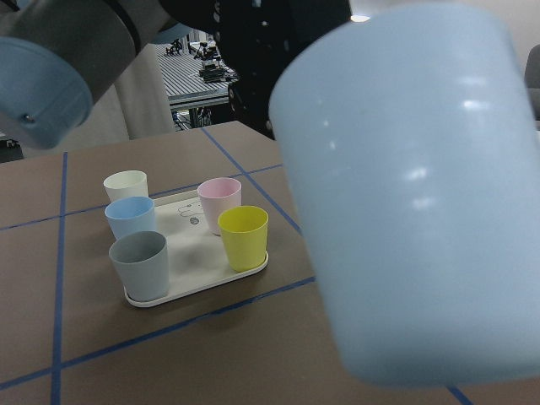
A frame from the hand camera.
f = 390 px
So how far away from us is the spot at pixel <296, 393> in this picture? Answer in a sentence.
From where the picture was taken, the spot at pixel <296, 393> is about 42.4 cm away.

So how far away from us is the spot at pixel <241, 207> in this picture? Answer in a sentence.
From where the picture was taken, the spot at pixel <241, 207> is about 61.3 cm away.

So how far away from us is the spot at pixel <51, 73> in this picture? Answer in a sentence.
From where the picture was taken, the spot at pixel <51, 73> is about 25.4 cm away.

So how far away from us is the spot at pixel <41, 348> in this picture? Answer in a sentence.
From where the picture was taken, the spot at pixel <41, 348> is about 49.7 cm away.

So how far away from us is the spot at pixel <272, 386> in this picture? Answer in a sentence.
From where the picture was taken, the spot at pixel <272, 386> is about 43.3 cm away.

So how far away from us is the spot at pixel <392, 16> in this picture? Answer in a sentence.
From where the picture was taken, the spot at pixel <392, 16> is about 10.6 cm away.

